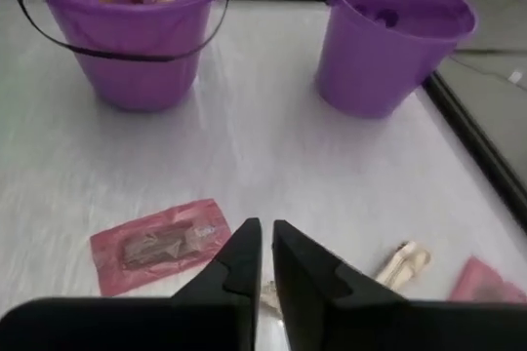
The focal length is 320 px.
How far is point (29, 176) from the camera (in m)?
0.283
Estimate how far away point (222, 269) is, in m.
0.068
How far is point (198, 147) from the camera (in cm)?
32.7
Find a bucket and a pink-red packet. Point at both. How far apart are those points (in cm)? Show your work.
Bucket: at (391, 37), depth ≈ 28.4 cm
Pink-red packet: at (164, 243), depth ≈ 26.3 cm
Gap in the image plane ≈ 27.0 cm
Depth gap = 28.4 - 26.3 = 2.1 cm
Total distance = sqrt(gap in the image plane^2 + depth gap^2) = sqrt(27.0^2 + 2.1^2) = 27.1 cm
